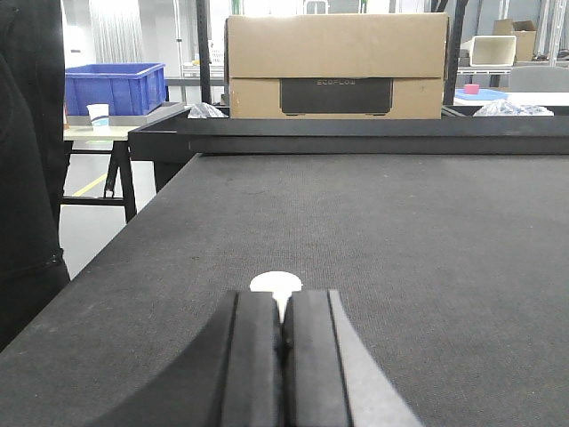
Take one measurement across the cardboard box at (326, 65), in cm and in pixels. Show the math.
Real size ≈ 48.4 cm
Opposite edges: (228, 65), (444, 65)
Size in the image = 444 - 228 = 216 px
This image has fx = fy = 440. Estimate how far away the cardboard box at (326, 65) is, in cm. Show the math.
Distance = focal length · real size / size in the image = 440 · 48.4 / 216 = 98.6 cm
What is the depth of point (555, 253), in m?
0.497
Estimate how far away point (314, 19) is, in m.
0.998
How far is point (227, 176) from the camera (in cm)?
81.2
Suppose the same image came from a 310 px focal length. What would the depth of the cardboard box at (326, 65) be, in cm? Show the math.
Distance = focal length · real size / size in the image = 310 · 48.4 / 216 = 69.5 cm
